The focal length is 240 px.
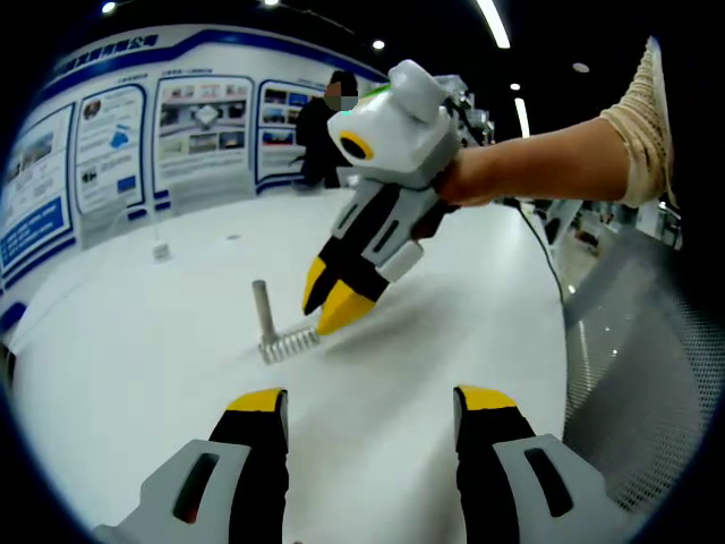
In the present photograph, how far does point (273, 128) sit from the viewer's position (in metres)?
1.92

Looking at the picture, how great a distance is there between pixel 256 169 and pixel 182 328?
2.27 metres

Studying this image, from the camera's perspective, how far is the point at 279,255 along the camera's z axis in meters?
0.38

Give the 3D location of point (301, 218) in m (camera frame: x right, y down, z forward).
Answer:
(-0.176, -0.165, 0.630)

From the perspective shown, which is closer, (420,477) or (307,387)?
(420,477)

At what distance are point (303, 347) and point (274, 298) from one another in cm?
9.3

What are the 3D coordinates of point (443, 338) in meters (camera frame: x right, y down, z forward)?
(0.074, 0.058, 0.218)

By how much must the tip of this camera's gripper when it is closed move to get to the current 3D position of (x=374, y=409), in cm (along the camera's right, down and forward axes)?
(0.2, 3.1, 3.1)

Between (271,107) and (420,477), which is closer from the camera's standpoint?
(420,477)

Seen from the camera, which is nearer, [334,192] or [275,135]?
[334,192]

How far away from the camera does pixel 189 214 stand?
747 millimetres

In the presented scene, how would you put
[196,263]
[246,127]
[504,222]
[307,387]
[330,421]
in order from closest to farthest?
[330,421], [307,387], [196,263], [504,222], [246,127]

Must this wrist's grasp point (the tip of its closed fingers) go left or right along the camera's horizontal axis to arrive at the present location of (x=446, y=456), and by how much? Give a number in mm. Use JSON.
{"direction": "right", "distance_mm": 46}

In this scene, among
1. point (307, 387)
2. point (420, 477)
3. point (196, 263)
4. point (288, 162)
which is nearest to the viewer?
point (420, 477)

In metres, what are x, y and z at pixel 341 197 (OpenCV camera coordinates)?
(-0.108, -0.354, 1.012)

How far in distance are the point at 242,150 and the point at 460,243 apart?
85.30 inches

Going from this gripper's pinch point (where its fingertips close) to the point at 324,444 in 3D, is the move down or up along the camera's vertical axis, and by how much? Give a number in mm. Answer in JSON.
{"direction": "down", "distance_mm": 43}

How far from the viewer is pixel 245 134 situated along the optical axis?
67.95 inches

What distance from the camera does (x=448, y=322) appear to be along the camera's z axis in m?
0.24

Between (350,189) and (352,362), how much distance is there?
4.052ft

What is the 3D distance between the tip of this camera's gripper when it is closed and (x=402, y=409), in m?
0.05

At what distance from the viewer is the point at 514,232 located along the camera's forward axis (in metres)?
0.67

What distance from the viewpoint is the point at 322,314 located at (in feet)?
0.58

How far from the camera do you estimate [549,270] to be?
39.9 centimetres

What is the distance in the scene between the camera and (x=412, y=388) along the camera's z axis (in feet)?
0.54

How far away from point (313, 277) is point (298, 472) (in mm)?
147

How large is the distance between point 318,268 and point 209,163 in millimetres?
2163
